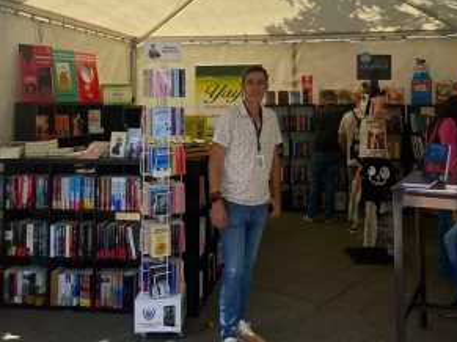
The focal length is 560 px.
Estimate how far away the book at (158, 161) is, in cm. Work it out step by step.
Opposite edges: (159, 145), (159, 177)
Physical size ≈ 21.5 cm
Size in pixels = 177 - 145 = 32 px
Depth = focal length · physical size / size in pixels = 560 · 21.5 / 32 = 376.2 cm
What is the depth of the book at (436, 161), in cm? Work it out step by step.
Opposite edges: (436, 142), (436, 179)
Physical size ≈ 24.5 cm
Size in pixels = 179 - 142 = 37 px
Depth = focal length · physical size / size in pixels = 560 · 24.5 / 37 = 370.8 cm
